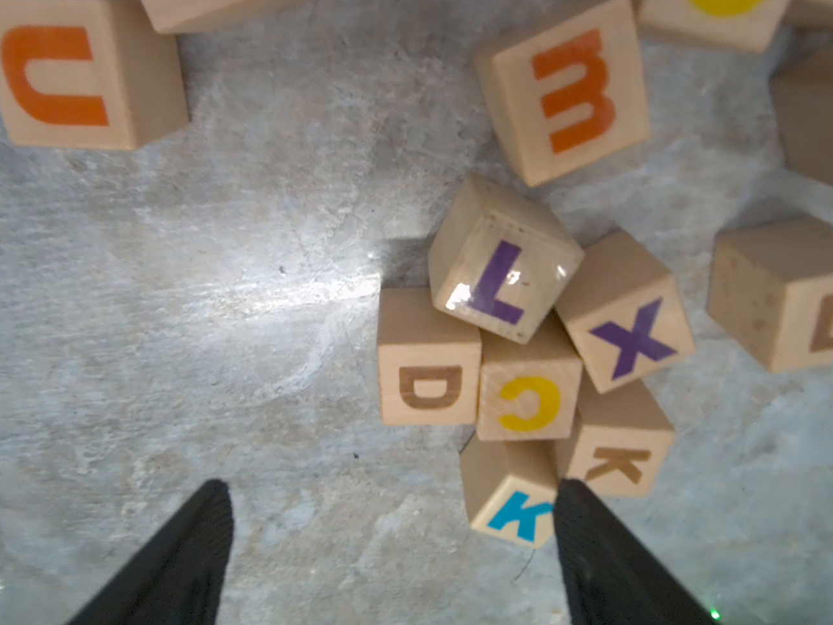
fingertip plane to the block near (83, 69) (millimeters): 36
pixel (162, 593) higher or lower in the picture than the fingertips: lower
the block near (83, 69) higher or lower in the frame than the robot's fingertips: higher
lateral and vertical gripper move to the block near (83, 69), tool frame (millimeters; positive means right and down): [-69, -80]
